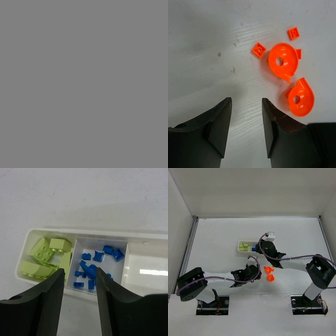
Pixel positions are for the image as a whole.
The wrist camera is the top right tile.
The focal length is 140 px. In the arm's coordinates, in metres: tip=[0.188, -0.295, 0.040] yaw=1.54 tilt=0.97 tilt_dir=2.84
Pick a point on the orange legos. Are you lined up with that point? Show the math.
Orange legos: at (282, 61)
Going straight down, the gripper lands at: (239, 98)
Gap right in the image: about 0.062 m
Gap up in the image: about 0.052 m
Image right, in the arm's axes = (cos(yaw), sin(yaw)) = (cos(1.54), sin(1.54)) = (0.031, 1.000)
Image up, in the arm's axes = (-sin(yaw), cos(yaw)) = (-1.000, 0.031)
Move = gap right * image right + gap up * image up = 0.062 * (0.031, 1.000) + 0.052 * (-1.000, 0.031) = (-0.050, 0.064) m
New position = tip + move = (0.188, -0.295) + (-0.050, 0.064) = (0.138, -0.231) m
Distance to move = sqrt((-0.050)^2 + 0.064^2) = 0.081 m
Lined up (within 0.02 m)? 0.081 >= 0.02, so no
